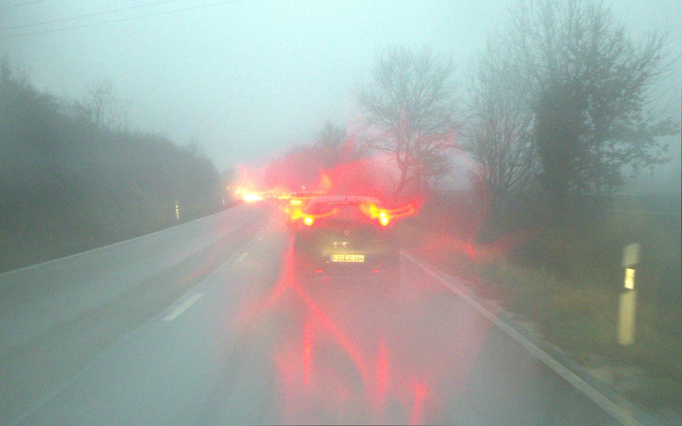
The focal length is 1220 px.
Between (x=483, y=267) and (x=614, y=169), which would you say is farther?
(x=614, y=169)

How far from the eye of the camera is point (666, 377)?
10.2m

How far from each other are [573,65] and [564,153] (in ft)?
12.9

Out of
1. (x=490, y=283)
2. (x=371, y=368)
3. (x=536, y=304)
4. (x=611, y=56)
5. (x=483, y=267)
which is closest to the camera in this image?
(x=536, y=304)

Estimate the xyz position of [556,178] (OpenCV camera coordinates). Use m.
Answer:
(6.80, -0.95, 38.08)

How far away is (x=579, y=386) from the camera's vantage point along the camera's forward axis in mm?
9759

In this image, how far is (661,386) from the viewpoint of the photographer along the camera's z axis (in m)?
9.68

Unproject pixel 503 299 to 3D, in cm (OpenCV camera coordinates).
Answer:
(235, 129, 1733)

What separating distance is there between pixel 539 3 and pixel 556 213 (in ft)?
21.9

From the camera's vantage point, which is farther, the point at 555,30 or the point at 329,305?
the point at 555,30

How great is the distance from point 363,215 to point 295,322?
6.05 feet

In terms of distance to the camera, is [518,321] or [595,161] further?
[595,161]

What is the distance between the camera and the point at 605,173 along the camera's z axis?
33759 mm

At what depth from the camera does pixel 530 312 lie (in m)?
15.4

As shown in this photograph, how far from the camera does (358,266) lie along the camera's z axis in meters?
17.7

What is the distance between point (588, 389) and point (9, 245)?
88.4 ft

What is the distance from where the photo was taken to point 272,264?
17.7 metres

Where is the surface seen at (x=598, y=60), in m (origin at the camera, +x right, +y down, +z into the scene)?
(7.19, -4.07, 33.74)

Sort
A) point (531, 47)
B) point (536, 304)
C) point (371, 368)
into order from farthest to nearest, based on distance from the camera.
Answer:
1. point (531, 47)
2. point (371, 368)
3. point (536, 304)

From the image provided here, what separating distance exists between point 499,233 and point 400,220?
25376 mm

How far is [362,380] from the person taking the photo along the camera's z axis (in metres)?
17.7

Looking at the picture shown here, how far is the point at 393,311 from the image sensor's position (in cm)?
1767

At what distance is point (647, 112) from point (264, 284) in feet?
62.3
